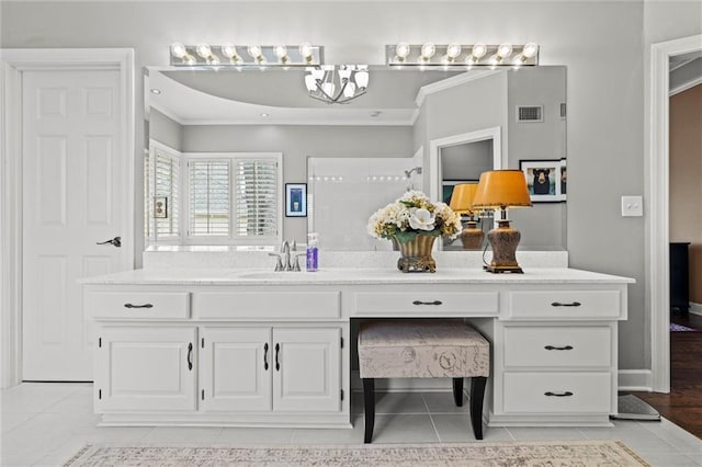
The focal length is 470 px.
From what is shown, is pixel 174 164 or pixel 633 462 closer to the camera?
pixel 633 462

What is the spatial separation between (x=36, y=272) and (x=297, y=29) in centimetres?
226

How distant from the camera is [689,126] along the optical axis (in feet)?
17.5

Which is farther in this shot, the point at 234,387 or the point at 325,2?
the point at 325,2

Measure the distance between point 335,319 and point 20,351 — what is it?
2.19 metres

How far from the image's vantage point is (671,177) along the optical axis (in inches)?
218

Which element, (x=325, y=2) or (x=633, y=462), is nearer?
(x=633, y=462)

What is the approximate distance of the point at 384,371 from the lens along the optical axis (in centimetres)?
218

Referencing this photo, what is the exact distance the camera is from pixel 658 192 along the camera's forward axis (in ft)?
9.26

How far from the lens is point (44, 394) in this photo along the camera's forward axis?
2807mm

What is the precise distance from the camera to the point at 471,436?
2.25 metres

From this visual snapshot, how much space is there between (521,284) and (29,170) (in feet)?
9.91

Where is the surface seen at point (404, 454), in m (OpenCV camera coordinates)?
(0.23, 0.97, 2.07)

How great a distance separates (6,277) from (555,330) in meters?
3.23

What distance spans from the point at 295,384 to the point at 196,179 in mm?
1392

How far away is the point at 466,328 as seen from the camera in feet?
8.09

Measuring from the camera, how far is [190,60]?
114 inches

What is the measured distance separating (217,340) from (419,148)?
158 cm

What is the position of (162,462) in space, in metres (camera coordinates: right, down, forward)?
(-0.80, 0.97, 2.00)

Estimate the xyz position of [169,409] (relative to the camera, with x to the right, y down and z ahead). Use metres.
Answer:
(-0.89, 0.86, 2.31)

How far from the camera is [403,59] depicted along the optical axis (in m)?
2.87
